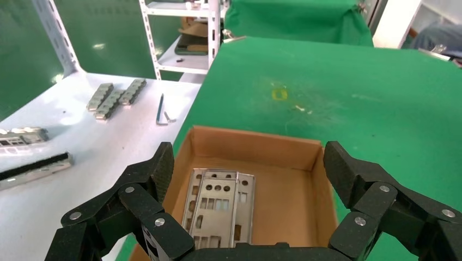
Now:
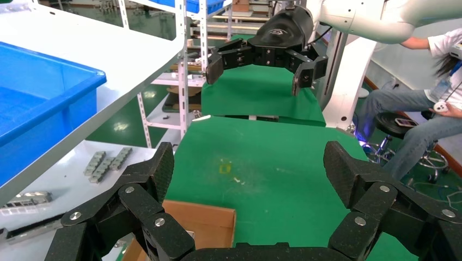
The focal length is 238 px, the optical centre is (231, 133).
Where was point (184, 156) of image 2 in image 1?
[221, 80]
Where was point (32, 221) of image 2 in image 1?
[24, 164]
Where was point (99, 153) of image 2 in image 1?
[105, 86]
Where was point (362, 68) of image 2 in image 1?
out of view
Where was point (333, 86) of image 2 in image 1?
[379, 19]
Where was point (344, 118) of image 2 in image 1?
hidden
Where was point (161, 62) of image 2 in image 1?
out of view
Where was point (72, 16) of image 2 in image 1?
out of view
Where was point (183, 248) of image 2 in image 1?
on the gripper
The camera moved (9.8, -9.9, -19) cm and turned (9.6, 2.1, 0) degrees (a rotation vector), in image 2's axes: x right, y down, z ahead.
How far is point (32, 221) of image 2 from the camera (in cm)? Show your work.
Match in image 1: (24, 164)
Lens distortion: small
With the camera's turn undone = (24, 164) rotated by (-9.6, -2.1, 0) degrees = (0, 208)
Parallax in x = 0 - 32 = -32 px
Pixels from centre = 0 - 231 = -231 px
Depth = (focal length · move right - pixels from centre · move ahead) / parallax = (238 · 9.8 - (-231) · (-19)) / (-32) = (2332.4 - 4389) / (-32) = -2056.6 / (-32) = 64.3 cm
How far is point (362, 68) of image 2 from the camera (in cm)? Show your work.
Match in image 1: out of view, so can't triangulate
Depth ≈ 171.3 cm
